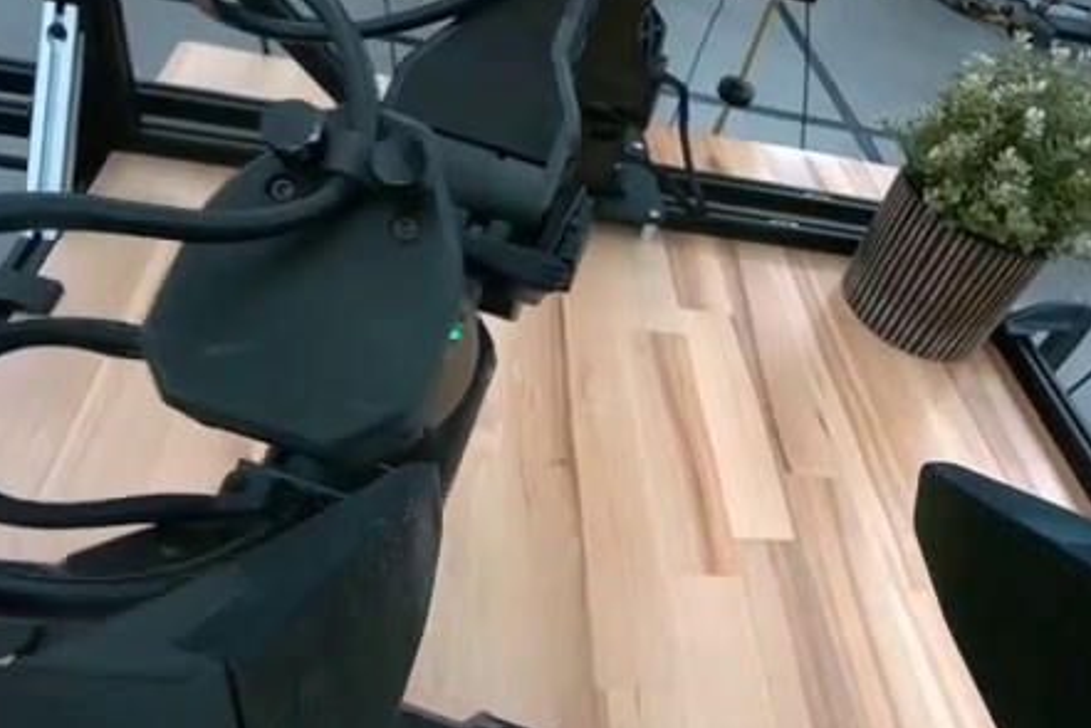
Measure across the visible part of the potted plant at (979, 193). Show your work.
True size ≈ 14.7 cm
Edge pixels: (917, 114), (1040, 269)
Size in pixels = sqrt((1040 - 917)^2 + (269 - 114)^2) = 198 px
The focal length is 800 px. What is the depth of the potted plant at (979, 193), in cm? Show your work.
Distance from the camera = focal length * true size / size in pixels = 800 * 14.7 / 198 = 59.4 cm
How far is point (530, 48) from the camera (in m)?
0.271
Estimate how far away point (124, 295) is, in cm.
49.8
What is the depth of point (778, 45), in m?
3.399
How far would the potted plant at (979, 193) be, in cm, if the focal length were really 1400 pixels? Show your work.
Distance from the camera = focal length * true size / size in pixels = 1400 * 14.7 / 198 = 103.9 cm
